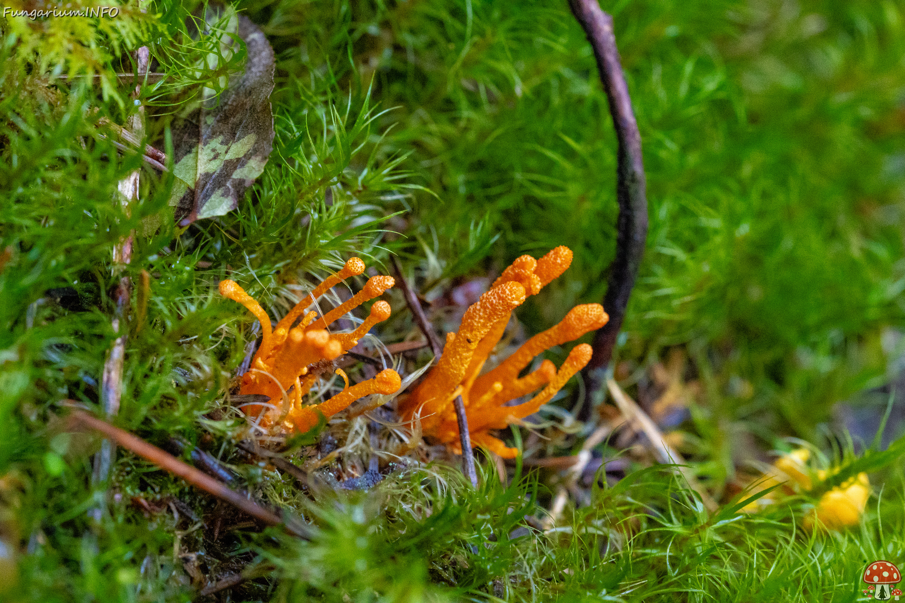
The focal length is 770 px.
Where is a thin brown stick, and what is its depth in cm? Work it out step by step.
Location: (121, 288)
Endpoints: (103, 480), (143, 46)
Span in pixels = √((143 - 103)² + (480 - 46)²) = 436 px
Real span ≈ 7.3 cm
Distance = focal length × real span / span in pixels = 770 × 7.3 / 436 = 12.9 cm
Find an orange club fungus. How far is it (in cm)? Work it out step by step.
Location: (506, 374)
Endpoints: (435, 437), (571, 251)
Span in pixels = √((571 - 435)² + (437 - 251)²) = 230 px
Real span ≈ 4.4 cm
Distance = focal length × real span / span in pixels = 770 × 4.4 / 230 = 14.7 cm
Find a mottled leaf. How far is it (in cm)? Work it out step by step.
Location: (224, 133)
Endpoints: (192, 222), (259, 30)
Span in pixels = √((259 - 192)² + (222 - 30)²) = 203 px
Real span ≈ 3.9 cm
Distance = focal length × real span / span in pixels = 770 × 3.9 / 203 = 14.8 cm
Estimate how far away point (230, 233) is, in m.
0.150
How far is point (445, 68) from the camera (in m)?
0.183
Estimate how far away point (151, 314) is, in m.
0.132
